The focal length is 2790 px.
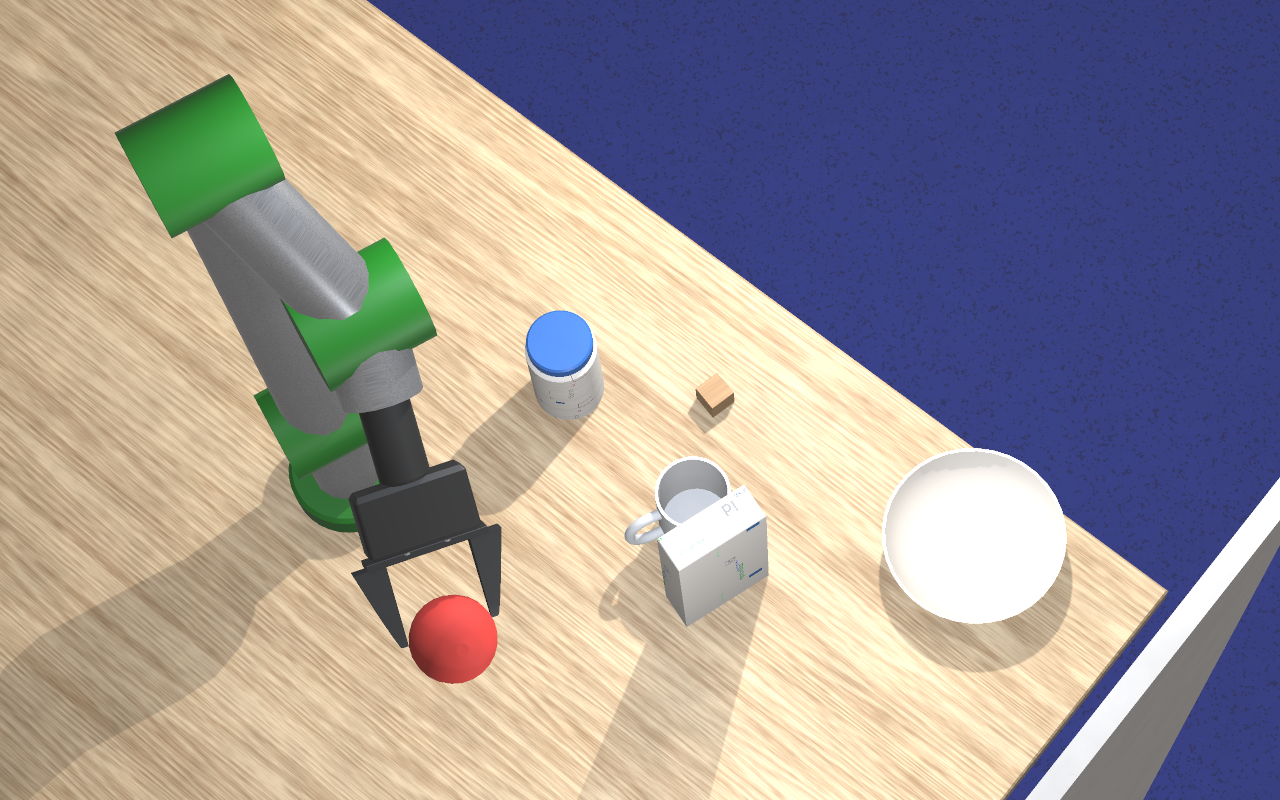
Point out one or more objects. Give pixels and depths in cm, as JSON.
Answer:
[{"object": "jar", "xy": [564, 365], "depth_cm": 258.0}, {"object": "cube", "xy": [715, 395], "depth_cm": 267.1}]

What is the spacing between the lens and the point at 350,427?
97.94 inches

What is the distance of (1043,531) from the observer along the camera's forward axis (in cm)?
261.5

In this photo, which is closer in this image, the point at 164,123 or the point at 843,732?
the point at 164,123

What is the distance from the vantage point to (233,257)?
2.13 metres

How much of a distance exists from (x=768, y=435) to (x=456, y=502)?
0.54m

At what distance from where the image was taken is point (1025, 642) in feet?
8.52

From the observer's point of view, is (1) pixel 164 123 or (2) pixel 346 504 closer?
(1) pixel 164 123

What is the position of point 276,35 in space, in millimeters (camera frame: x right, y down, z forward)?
(-373, -374, 2862)

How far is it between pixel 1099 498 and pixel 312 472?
4.208 ft

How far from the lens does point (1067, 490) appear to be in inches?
136.53

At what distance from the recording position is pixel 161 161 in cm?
199.6

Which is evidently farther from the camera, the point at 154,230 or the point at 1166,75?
the point at 1166,75

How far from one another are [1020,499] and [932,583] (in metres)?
0.12

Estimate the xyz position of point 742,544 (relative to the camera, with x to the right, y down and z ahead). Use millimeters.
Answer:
(92, 129, 2494)

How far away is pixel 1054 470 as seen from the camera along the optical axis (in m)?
3.48

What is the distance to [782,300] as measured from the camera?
3577mm

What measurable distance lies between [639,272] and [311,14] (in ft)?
1.47
